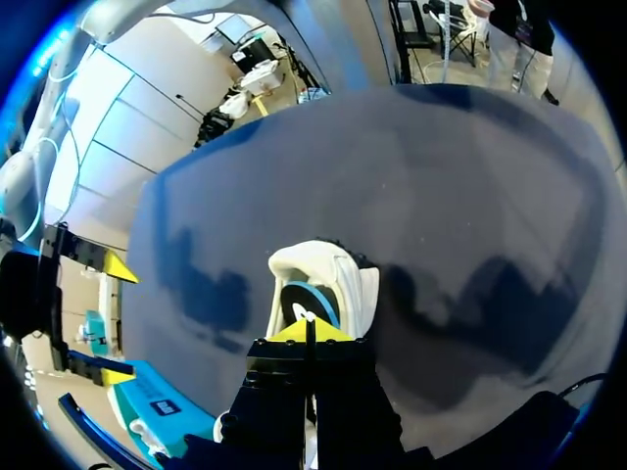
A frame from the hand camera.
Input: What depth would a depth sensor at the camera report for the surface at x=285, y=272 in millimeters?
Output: 150
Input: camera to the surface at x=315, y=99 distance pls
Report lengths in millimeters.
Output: 348
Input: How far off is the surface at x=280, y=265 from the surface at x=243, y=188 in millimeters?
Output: 259
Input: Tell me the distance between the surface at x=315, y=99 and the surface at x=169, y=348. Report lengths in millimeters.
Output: 631
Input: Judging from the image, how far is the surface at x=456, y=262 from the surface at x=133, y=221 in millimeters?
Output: 1001
